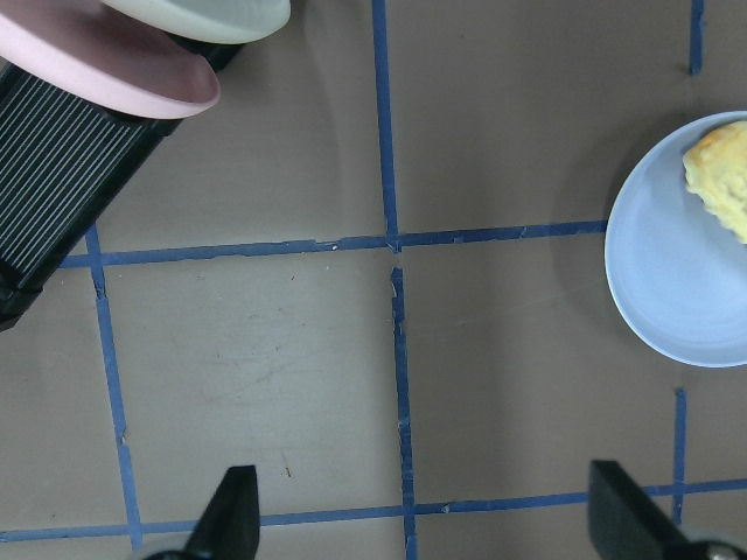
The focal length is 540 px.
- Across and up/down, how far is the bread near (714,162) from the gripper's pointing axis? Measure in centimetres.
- right: 23.2 cm and up: 11.7 cm
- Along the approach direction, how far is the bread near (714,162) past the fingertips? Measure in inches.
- 9.8 in
